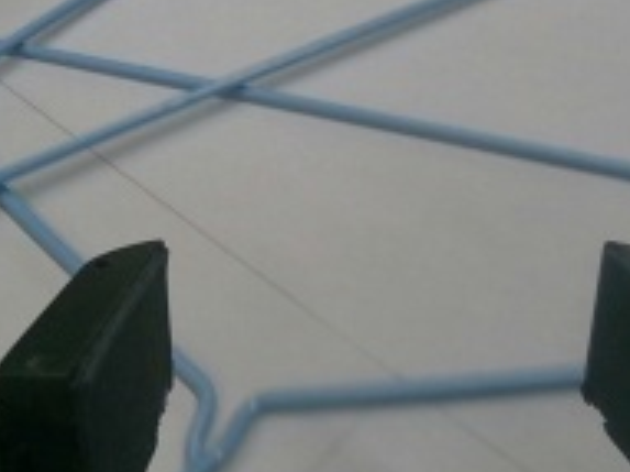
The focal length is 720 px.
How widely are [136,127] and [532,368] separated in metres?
0.143

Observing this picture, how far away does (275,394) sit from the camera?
0.570ft

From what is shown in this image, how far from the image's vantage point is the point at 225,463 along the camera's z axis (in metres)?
0.165

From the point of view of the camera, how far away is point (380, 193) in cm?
21.1

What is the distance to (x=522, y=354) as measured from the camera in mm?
176

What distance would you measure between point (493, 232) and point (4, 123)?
16.3 cm

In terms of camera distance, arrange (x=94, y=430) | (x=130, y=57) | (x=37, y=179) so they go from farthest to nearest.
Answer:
(x=130, y=57), (x=37, y=179), (x=94, y=430)

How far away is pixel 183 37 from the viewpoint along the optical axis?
0.261 meters

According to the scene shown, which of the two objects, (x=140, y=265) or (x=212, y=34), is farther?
(x=212, y=34)

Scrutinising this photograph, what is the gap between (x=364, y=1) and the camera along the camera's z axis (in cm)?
26.5

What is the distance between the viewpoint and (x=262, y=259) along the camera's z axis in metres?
0.199

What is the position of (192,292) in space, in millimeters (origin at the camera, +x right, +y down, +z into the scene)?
(-33, 15, 195)

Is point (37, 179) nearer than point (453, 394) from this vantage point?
No

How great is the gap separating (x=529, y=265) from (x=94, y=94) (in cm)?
15.4

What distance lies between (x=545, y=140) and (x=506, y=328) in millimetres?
68

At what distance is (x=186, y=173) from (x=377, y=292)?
0.072m

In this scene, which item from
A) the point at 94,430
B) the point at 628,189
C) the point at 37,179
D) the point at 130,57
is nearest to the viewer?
the point at 94,430

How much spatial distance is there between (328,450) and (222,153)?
101 millimetres

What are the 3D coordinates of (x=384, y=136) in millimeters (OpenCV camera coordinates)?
(22, -31, 224)

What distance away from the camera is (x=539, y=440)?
0.533 feet

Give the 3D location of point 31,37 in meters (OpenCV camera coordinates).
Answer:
(-0.105, -0.073, 0.267)

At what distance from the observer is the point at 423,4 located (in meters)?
0.259

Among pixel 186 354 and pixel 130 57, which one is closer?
pixel 186 354
